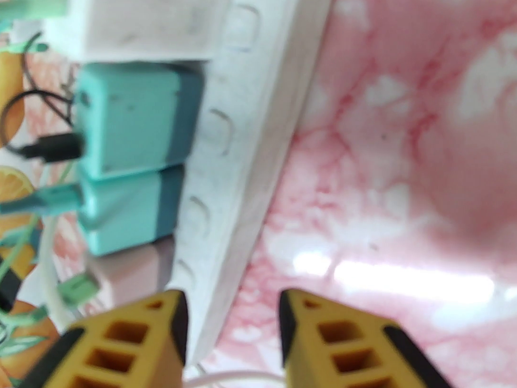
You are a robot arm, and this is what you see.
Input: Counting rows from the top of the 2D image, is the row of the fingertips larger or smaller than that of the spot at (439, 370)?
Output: Smaller.
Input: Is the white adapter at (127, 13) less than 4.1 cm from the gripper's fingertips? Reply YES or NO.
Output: NO.
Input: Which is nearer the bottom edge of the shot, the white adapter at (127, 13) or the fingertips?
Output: The fingertips.
